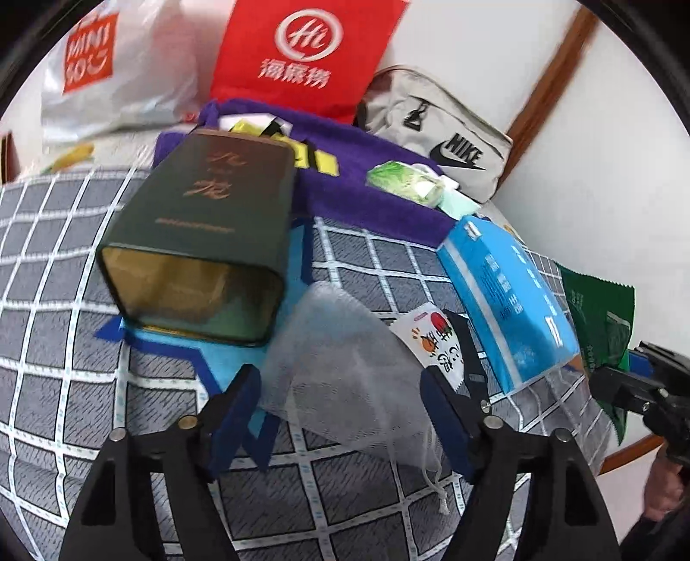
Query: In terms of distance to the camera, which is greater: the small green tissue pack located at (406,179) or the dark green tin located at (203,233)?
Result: The small green tissue pack.
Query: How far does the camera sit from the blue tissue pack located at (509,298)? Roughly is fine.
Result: 18 centimetres.
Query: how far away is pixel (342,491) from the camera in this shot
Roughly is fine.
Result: 10 centimetres.
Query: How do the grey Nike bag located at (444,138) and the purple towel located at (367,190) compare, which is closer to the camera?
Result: The purple towel.
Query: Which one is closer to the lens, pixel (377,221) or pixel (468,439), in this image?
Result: Pixel (468,439).
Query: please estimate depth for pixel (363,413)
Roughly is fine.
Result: 13 centimetres.
